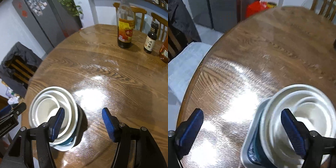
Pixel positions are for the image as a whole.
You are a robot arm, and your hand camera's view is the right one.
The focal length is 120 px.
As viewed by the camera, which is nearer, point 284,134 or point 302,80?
point 284,134

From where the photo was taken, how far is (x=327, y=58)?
316mm

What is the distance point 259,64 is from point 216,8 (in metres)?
1.202

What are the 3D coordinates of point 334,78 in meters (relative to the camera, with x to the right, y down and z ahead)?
(0.254, -0.015, 0.284)

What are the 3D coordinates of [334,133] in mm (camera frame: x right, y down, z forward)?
(133, 80, 135)

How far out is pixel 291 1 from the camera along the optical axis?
3.667 ft

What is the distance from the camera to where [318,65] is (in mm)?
296

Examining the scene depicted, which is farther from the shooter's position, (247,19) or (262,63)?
(247,19)

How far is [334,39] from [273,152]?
49.2 centimetres

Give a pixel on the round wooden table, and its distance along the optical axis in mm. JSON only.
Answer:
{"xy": [280, 47], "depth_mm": 311}

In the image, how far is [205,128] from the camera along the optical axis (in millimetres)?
201

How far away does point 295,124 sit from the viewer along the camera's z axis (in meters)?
0.089

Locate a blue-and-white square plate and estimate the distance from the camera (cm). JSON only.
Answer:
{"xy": [252, 155], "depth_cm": 17.7}

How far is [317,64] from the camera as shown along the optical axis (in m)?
0.297

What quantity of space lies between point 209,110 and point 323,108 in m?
0.211

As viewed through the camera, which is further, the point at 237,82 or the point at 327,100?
the point at 237,82

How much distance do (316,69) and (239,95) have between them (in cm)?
22.6

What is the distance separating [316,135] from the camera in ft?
0.234

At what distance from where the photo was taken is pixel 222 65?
26.6cm
